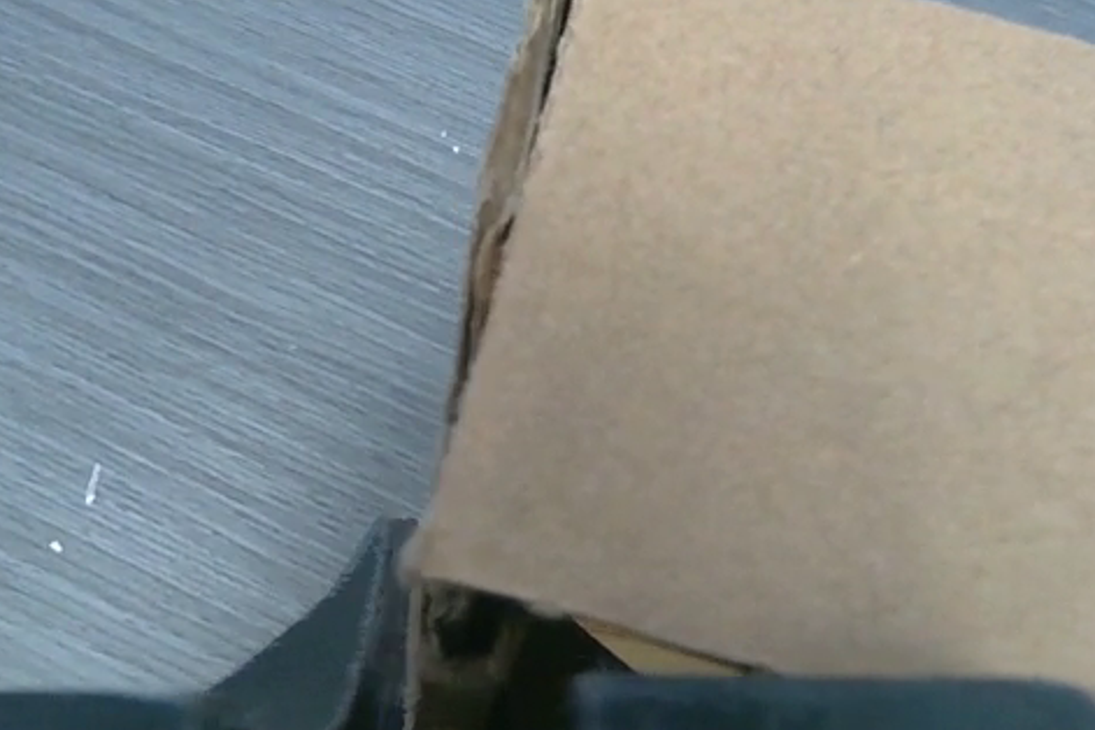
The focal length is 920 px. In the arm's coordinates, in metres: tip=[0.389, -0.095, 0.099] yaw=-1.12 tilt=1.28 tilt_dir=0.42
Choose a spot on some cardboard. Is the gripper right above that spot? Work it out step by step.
Cardboard: at (952, 189)
Going straight down, the gripper lands at: (439, 551)
Error right in the image ≈ 0.044 m
Error up in the image ≈ 0.018 m
Image right, in the arm's axes = (cos(yaw), sin(yaw)) = (cos(-1.12), sin(-1.12)) = (0.436, -0.900)
Image up, in the arm's axes = (-sin(yaw), cos(yaw)) = (0.900, 0.436)
Move = error right × image right + error up × image up = 0.044 × (0.436, -0.900) + 0.018 × (0.900, 0.436) = (0.035, -0.032) m
Target = tip + move = (0.389, -0.095) + (0.035, -0.032) = (0.424, -0.127) m
Length of the move = √(0.035² + (-0.032)²) = 0.047 m
Lined up (within 0.02 m)? 0.047 ≥ 0.02, so no
